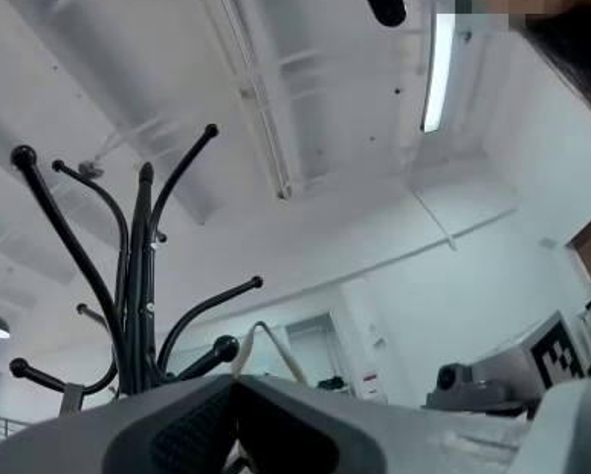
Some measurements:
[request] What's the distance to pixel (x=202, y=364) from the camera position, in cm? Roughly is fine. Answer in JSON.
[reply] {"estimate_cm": 16}
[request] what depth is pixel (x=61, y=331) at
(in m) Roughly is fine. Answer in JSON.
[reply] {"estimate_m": 2.29}
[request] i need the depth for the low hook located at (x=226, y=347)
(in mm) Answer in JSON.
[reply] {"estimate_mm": 157}
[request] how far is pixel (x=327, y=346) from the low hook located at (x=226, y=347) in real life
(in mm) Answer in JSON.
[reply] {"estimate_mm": 4312}
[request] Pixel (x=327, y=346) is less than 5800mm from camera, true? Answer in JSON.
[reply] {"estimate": true}
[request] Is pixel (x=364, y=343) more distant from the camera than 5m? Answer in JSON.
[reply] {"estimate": false}
